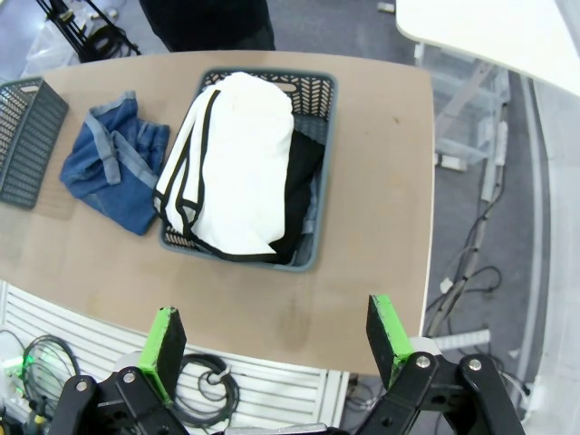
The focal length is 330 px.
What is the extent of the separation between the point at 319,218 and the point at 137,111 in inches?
17.55

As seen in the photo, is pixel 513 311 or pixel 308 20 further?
pixel 308 20

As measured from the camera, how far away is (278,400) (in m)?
0.630

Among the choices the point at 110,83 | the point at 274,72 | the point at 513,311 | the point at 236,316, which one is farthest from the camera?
the point at 513,311

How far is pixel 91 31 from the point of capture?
183.9cm

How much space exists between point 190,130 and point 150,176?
17.3cm

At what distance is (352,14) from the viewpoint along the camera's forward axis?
1.693 m

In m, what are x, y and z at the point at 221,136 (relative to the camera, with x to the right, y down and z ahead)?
(-0.090, -0.119, 0.424)

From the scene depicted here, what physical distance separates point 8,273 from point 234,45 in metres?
0.835

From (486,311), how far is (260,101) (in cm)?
143.2

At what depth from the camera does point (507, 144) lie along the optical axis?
4.819ft

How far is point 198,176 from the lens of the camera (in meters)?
0.416

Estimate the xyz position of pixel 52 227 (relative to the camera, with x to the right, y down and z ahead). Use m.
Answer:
(-0.525, 0.004, 0.595)

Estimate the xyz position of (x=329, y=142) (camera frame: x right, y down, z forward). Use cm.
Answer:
(5.6, -11.4, 44.4)

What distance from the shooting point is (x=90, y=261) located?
57.1 cm

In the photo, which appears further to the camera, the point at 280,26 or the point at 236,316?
the point at 280,26

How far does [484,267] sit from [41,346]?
1754 mm

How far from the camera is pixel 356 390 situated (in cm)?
120.0

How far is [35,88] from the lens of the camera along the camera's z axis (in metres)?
0.588

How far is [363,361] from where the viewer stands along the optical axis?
50.2cm

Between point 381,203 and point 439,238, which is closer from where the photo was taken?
point 381,203

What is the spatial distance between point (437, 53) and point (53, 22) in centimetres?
207.6

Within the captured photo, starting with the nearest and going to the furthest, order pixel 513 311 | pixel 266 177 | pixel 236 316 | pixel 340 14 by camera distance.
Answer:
1. pixel 266 177
2. pixel 236 316
3. pixel 513 311
4. pixel 340 14
